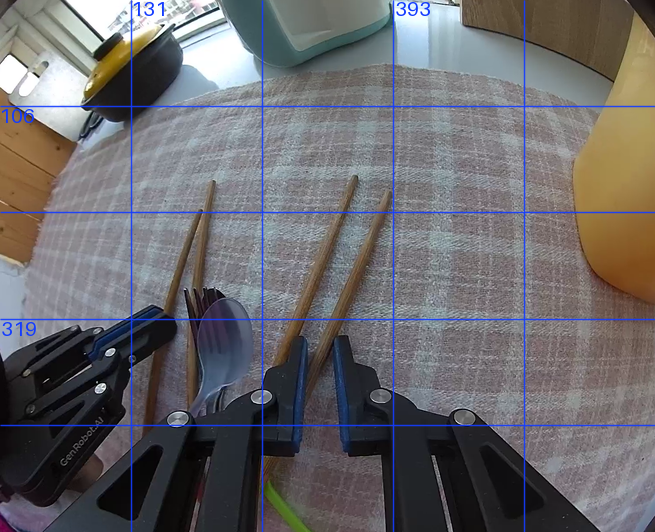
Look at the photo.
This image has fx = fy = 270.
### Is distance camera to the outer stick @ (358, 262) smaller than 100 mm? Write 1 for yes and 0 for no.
0

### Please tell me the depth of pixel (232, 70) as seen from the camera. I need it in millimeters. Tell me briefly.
Pixel (232, 70) sits about 228 mm away.

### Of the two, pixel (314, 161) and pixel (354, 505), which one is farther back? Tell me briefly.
It would be pixel (314, 161).

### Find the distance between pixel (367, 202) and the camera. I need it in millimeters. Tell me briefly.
I'd estimate 146 mm.

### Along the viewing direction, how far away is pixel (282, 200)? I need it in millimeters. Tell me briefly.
I'd estimate 158 mm.

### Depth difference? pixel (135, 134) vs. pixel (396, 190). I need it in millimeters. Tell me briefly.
I'd say 97 mm.

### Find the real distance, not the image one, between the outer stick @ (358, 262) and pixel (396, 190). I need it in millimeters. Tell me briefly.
approx 46 mm

